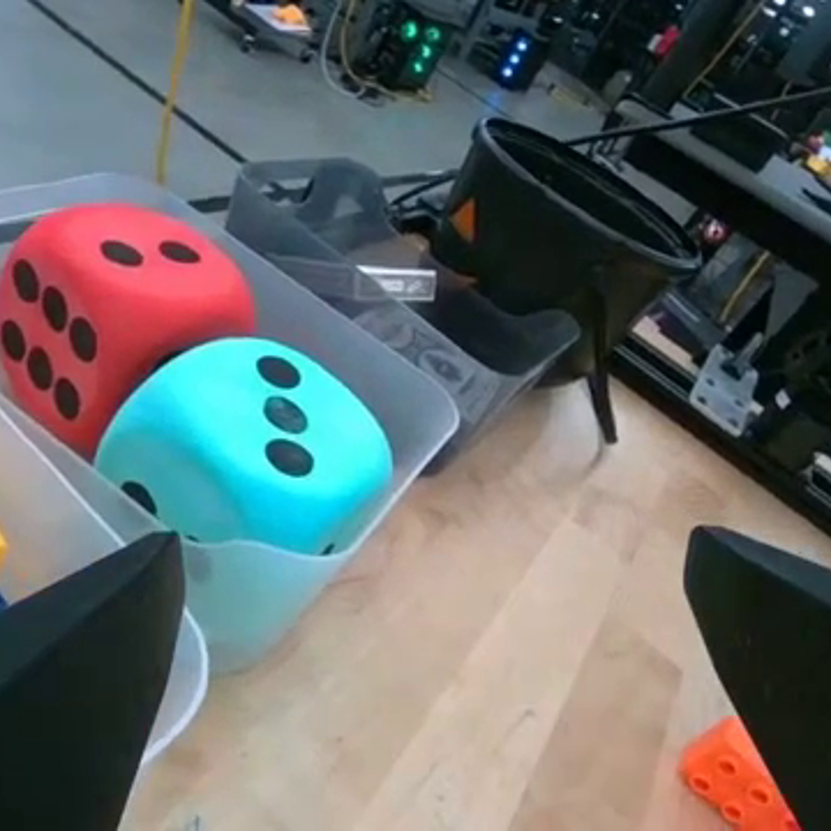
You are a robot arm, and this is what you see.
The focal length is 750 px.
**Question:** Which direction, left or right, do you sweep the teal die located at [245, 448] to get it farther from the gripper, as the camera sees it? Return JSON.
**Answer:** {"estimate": "left"}

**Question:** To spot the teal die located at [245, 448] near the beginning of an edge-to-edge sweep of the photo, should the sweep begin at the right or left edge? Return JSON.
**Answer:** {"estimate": "left"}

